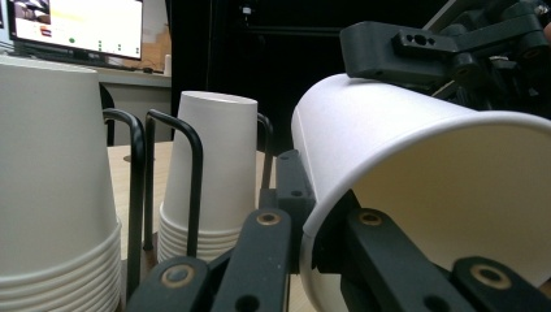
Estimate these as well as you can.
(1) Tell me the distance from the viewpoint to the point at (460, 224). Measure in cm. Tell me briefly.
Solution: Looking through the camera, the point at (460, 224) is about 12.8 cm away.
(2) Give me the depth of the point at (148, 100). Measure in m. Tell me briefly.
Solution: The point at (148, 100) has a depth from the camera of 1.670 m.
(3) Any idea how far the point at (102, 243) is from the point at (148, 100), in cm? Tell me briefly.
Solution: The distance of the point at (102, 243) from the point at (148, 100) is about 170.1 cm.
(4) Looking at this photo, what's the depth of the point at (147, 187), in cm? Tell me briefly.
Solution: The point at (147, 187) has a depth from the camera of 21.8 cm.
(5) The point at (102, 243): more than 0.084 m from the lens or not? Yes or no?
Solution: yes
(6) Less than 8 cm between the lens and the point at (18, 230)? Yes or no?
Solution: no
